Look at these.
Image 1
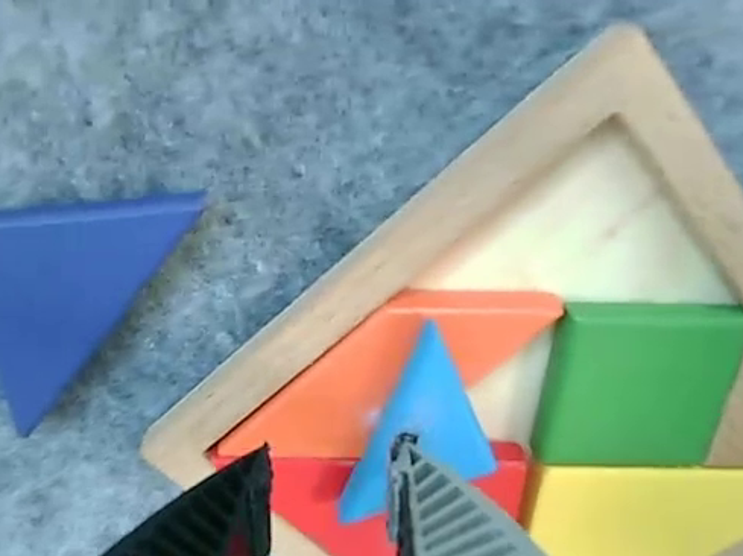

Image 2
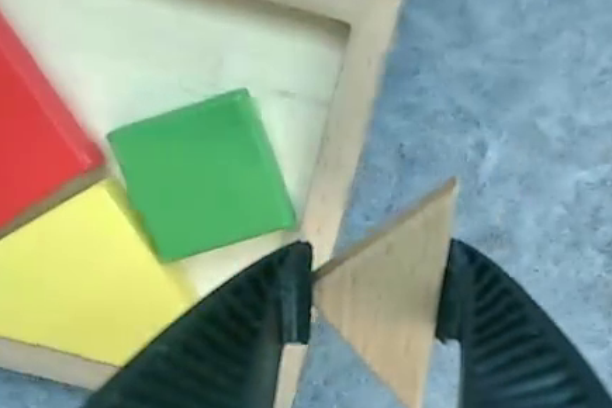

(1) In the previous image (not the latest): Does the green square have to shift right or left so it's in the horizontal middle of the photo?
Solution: left
